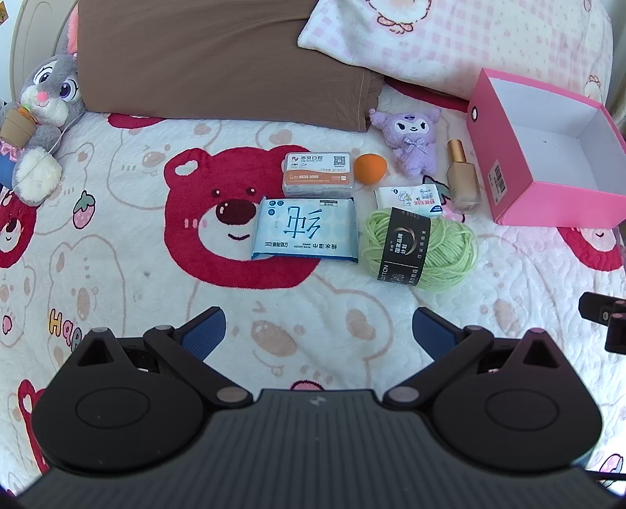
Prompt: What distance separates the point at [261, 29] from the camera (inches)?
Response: 13.5 inches

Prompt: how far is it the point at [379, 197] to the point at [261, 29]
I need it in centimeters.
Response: 30.3 centimeters

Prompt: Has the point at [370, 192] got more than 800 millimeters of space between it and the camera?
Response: no

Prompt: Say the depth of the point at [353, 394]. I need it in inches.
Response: 2.4 inches

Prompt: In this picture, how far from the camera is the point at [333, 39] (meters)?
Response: 0.341 meters

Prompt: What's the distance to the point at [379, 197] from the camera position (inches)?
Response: 13.9 inches

